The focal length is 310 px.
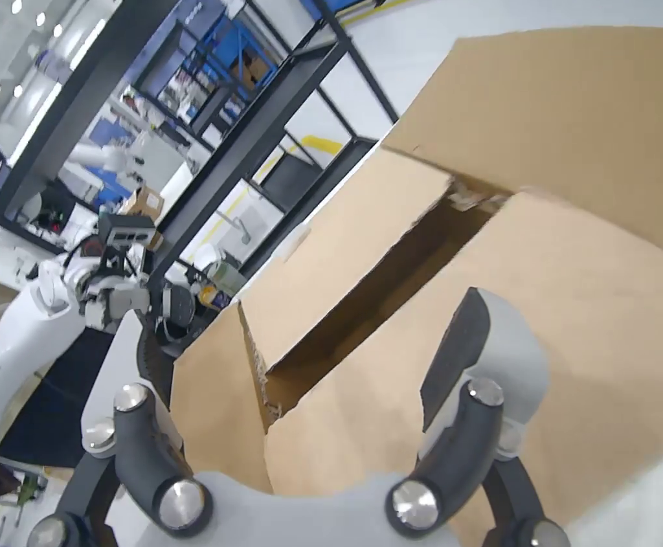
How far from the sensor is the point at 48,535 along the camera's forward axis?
0.06m

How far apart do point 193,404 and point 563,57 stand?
1.332 ft

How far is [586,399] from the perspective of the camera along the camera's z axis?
0.406 feet

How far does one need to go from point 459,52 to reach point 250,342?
34.3 centimetres

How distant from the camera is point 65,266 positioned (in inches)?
17.60

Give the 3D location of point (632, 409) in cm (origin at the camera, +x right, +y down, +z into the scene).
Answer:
(11.2, 5.1, 11.3)

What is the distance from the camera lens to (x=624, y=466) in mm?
108

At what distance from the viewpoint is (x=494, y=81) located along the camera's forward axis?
0.24 m

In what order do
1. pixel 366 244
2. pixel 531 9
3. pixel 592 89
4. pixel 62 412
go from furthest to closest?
1. pixel 531 9
2. pixel 62 412
3. pixel 366 244
4. pixel 592 89

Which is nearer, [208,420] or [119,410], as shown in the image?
[119,410]

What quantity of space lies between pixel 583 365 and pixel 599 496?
0.05 meters

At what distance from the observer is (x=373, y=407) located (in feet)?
0.60

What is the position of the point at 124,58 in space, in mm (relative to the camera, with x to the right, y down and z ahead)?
(-471, -487, 674)

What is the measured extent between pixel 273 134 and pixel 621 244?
0.67 m

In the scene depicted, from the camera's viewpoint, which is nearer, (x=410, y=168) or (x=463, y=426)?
(x=463, y=426)

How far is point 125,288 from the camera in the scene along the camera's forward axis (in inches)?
15.71

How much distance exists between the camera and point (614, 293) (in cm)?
13.4

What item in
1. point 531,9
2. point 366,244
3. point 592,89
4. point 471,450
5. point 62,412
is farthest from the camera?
point 531,9

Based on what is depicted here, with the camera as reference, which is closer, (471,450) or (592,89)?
(471,450)

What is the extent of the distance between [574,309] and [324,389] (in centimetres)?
14.8

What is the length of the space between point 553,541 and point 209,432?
0.848 ft

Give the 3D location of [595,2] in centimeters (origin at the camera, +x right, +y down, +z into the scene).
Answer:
(119.8, -122.7, 134.0)

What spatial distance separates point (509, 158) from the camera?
0.673ft
